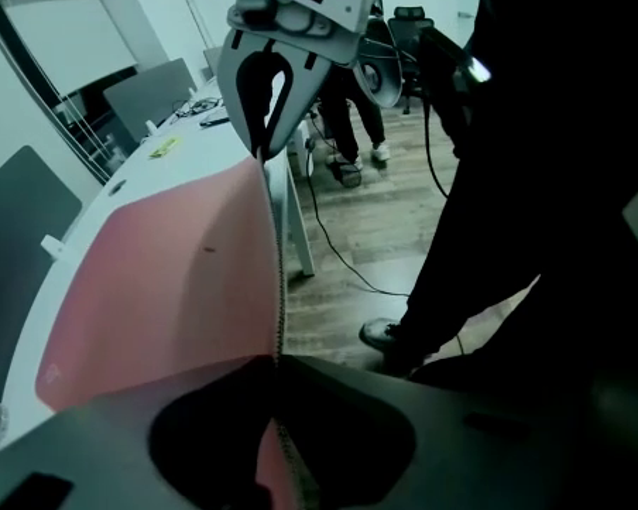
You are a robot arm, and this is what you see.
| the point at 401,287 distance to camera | 102.8 cm |
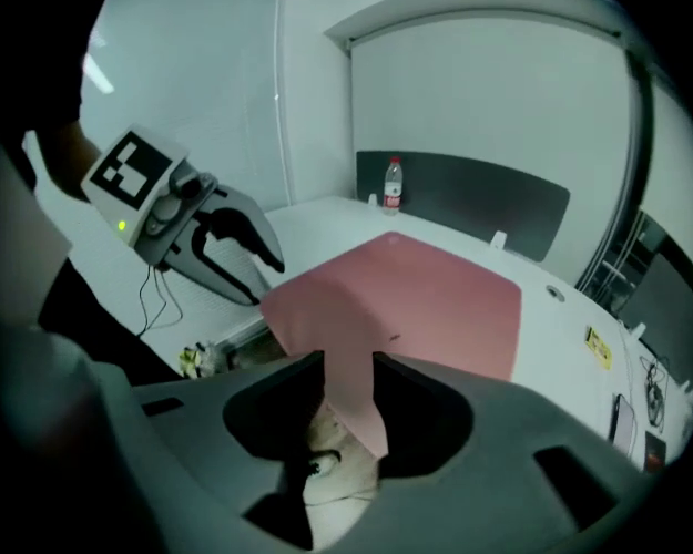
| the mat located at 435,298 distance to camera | 28.5 cm |
